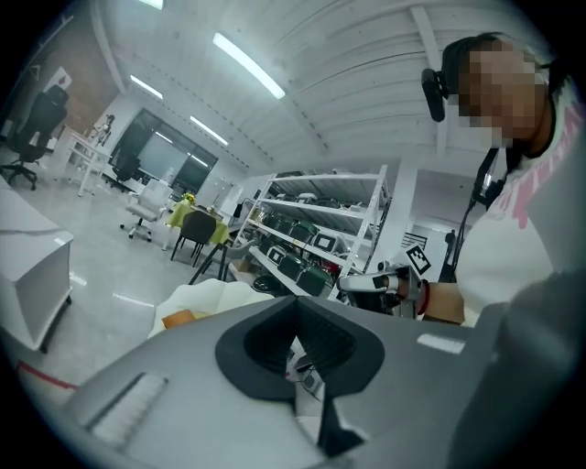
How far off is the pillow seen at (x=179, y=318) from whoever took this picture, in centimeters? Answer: 53.8
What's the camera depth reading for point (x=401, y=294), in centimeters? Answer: 19.5
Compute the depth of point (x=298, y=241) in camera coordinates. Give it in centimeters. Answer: 141.8
